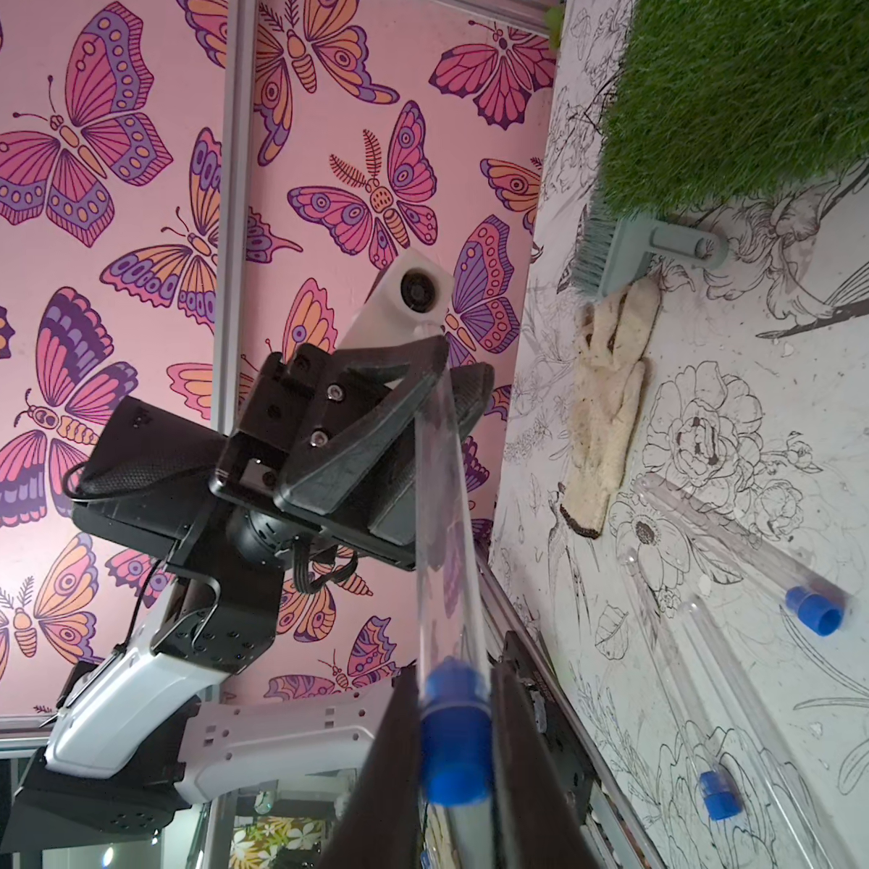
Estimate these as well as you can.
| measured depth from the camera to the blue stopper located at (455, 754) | 7.6 cm |
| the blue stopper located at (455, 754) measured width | 1.1 cm |
